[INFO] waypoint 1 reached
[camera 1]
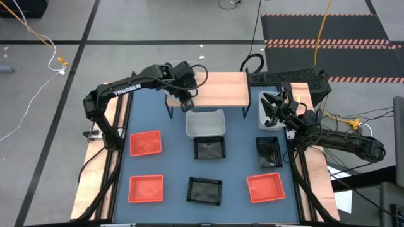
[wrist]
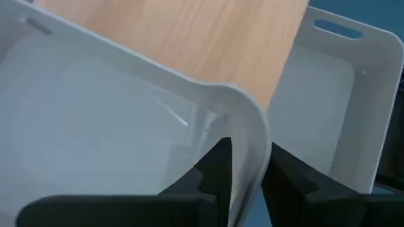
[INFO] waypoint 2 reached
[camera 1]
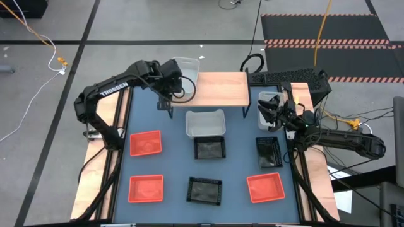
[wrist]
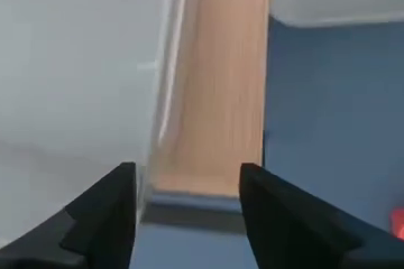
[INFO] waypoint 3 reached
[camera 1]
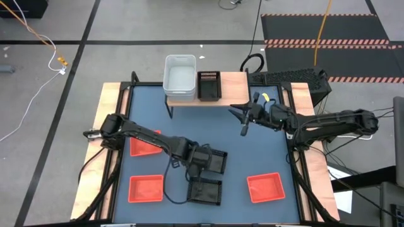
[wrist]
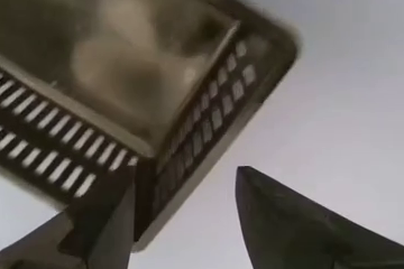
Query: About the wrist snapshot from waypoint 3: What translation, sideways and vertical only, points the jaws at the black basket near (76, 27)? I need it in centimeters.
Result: 5.0 cm to the left; 3.8 cm up
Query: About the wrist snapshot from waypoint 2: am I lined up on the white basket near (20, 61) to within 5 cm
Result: No
